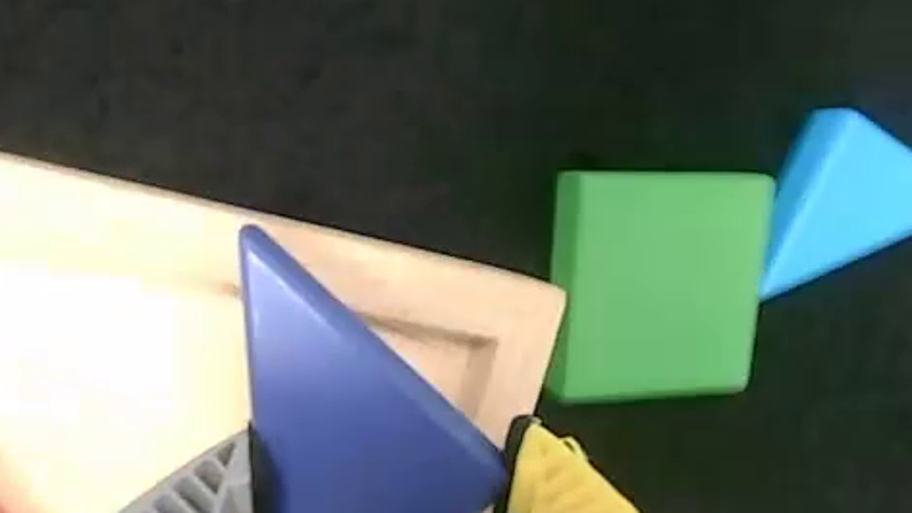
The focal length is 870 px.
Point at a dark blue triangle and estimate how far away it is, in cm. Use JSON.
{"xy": [340, 463], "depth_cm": 11.8}
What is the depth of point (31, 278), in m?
0.120
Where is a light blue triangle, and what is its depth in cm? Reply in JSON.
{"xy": [849, 203], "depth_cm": 14.9}
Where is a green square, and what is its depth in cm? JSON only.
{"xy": [656, 280], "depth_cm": 14.0}
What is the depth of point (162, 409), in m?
0.129
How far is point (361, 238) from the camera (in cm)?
13.5
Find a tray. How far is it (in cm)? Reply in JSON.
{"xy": [108, 222], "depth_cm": 11.5}
